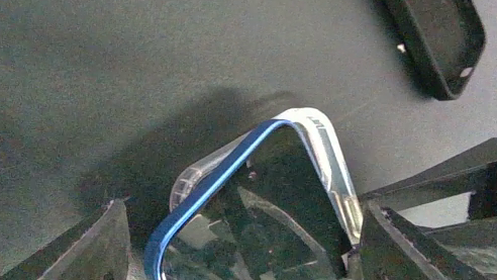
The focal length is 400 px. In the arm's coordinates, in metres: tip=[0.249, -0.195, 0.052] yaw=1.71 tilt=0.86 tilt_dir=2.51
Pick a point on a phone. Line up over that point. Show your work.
Phone: pixel (249, 254)
Spot straight below the gripper: (189, 213)
Offset right in the picture ≈ 0.023 m
Offset up in the picture ≈ -0.015 m
Picture right, in the arm's axes = (cos(yaw), sin(yaw)) = (cos(1.71), sin(1.71)) = (-0.139, 0.990)
Picture up, in the arm's axes = (-sin(yaw), cos(yaw)) = (-0.990, -0.139)
Move = offset right · picture right + offset up · picture up = 0.023 · (-0.139, 0.990) + (-0.015) · (-0.990, -0.139) = (0.012, 0.025) m
New position = tip + move = (0.249, -0.195) + (0.012, 0.025) = (0.261, -0.170) m
Distance to move = √(0.012² + 0.025²) = 0.028 m
Already lined up (within 0.02 m)? 0.028 ≥ 0.02, so no
